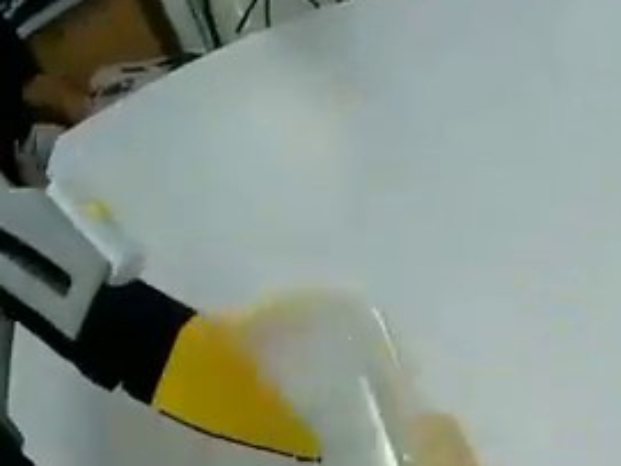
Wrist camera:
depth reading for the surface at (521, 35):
37cm
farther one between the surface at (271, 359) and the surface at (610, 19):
The surface at (610, 19)
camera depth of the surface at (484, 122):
30cm
